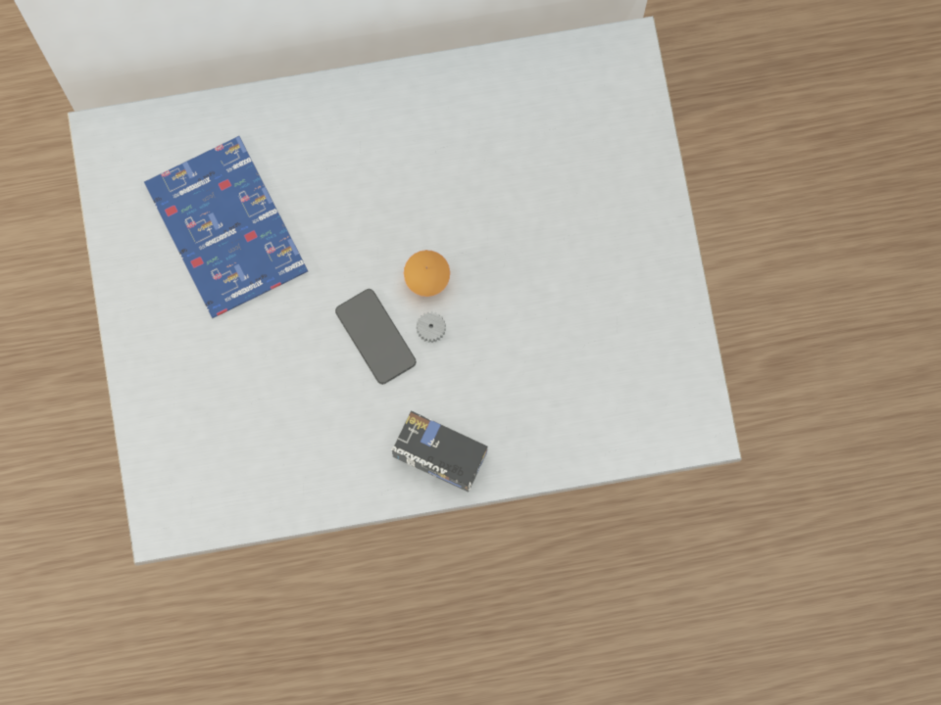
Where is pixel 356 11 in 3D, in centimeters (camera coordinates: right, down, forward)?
(-18.0, -54.0, 370.0)

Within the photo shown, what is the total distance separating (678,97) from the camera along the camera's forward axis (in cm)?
472.5

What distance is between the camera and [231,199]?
3.706 metres

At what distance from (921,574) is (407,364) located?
4.530 ft

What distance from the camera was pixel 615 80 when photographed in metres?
3.759

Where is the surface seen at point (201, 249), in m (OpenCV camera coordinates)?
(-0.424, -0.163, 3.690)

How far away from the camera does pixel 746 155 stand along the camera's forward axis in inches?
185.17

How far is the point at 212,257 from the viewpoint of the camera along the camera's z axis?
3.688m

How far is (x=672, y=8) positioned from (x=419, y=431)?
152.3cm

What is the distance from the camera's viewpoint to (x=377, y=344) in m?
3.665

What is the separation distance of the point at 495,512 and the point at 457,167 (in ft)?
3.389

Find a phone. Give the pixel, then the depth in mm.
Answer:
(375, 336), 3668 mm

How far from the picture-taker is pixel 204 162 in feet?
12.194

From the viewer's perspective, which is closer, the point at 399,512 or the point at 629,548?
the point at 399,512

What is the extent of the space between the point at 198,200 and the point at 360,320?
322 mm

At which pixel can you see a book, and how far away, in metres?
[225,226], 3.697 metres

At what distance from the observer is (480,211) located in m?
3.716

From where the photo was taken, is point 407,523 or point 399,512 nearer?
point 399,512

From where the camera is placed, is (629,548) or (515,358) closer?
(515,358)
